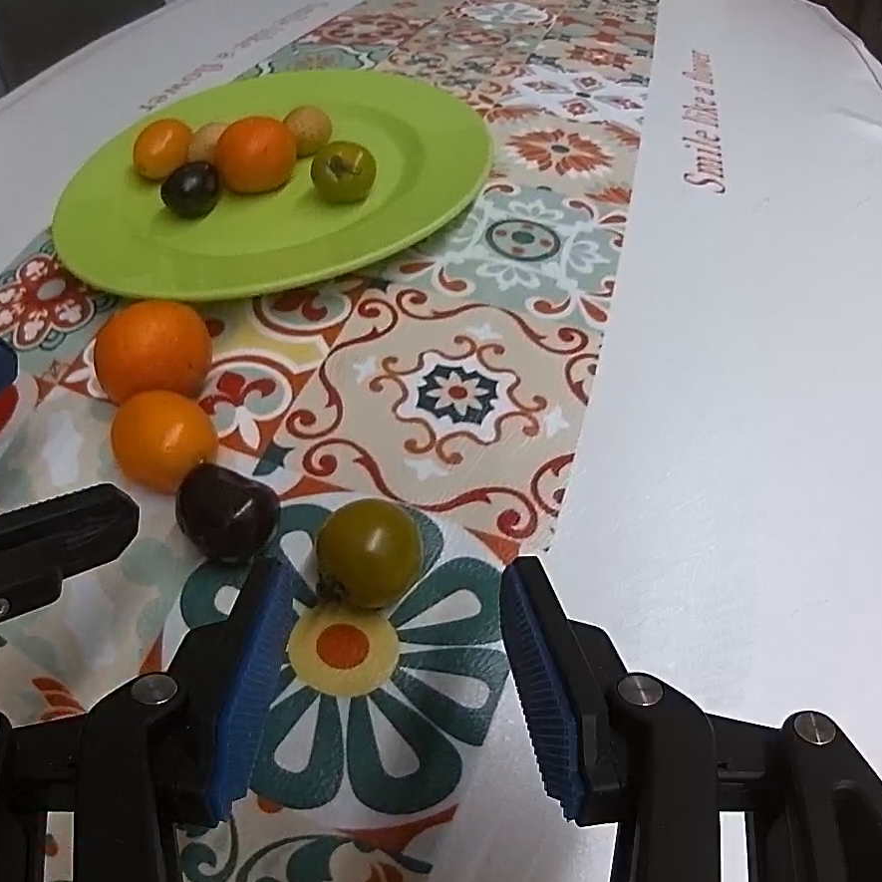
1. Approaching the green tomato at pixel 367,546 to sweep it over to the orange at pixel 162,434: come at it from the right or left, in camera terms?
Right
2. Scanning the image left to right, which of the orange at pixel 162,434 or the green tomato at pixel 367,546 would the arm reach last?
The green tomato
